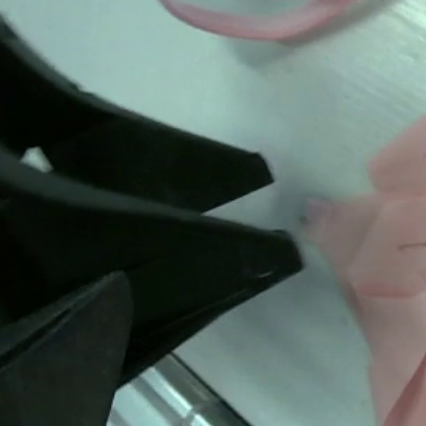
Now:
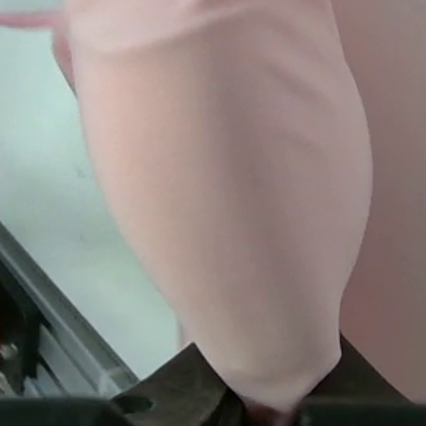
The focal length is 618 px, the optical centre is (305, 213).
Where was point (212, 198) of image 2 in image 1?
out of view
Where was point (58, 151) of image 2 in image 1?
hidden
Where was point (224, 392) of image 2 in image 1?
on the gripper
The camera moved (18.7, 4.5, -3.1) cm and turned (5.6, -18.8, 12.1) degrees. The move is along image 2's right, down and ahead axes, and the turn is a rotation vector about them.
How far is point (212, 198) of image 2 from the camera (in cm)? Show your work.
Match in image 1: out of view, so can't triangulate
Depth by eye: about 7.6 cm
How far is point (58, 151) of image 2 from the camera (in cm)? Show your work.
Match in image 1: hidden, so can't triangulate
Depth by eye: about 39.7 cm
